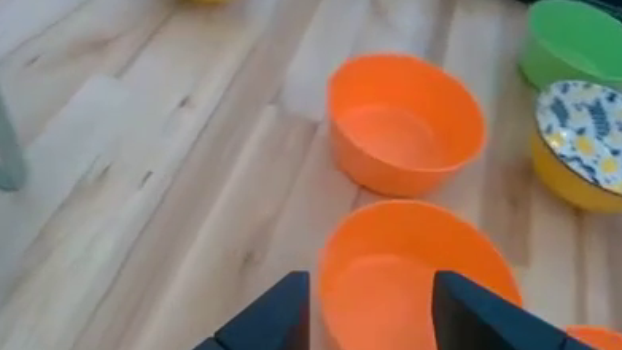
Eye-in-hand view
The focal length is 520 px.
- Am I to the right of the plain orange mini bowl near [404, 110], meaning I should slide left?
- no
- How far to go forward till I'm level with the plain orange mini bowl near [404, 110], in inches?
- approximately 13.1 inches
